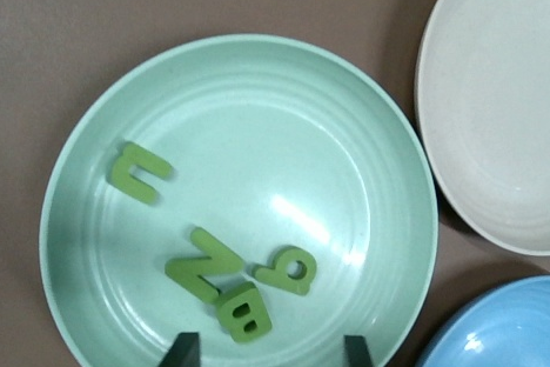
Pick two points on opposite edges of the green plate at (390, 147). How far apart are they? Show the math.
Physical size ≈ 19.8 cm
Opposite edges: (65, 142), (413, 321)
Size in pixels = √((413 - 65)² + (321 - 142)²) = 391 px
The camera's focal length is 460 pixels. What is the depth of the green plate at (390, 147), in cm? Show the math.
Depth = focal length · physical size / size in pixels = 460 · 19.8 / 391 = 23.3 cm
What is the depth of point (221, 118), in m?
0.23
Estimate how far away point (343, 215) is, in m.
0.26
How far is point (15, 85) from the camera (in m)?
0.21
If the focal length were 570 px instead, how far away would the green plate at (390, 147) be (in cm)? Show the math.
Depth = focal length · physical size / size in pixels = 570 · 19.8 / 391 = 28.9 cm
